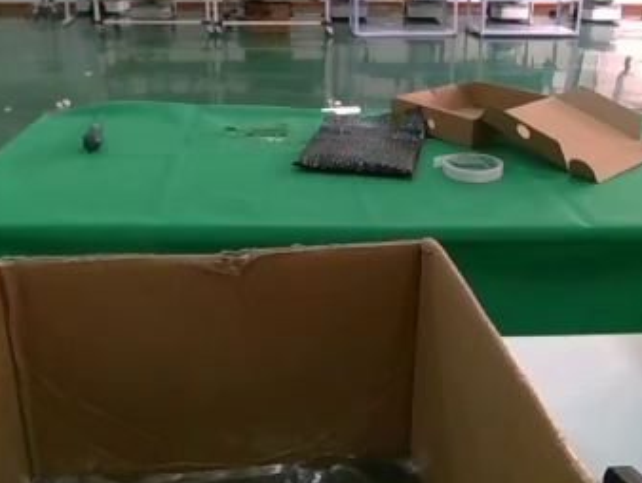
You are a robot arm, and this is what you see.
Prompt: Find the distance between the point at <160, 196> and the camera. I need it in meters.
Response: Roughly 0.988 m.

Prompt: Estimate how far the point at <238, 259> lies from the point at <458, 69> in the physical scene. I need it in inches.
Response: They're about 207.4 in apart.

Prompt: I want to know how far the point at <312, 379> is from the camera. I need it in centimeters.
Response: The camera is 44.5 cm from the point at <312, 379>.

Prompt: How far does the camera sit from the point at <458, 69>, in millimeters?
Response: Close to 5410 mm.

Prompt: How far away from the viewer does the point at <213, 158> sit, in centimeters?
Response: I'd say 113.3 cm.

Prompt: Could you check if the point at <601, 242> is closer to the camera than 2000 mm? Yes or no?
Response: Yes.

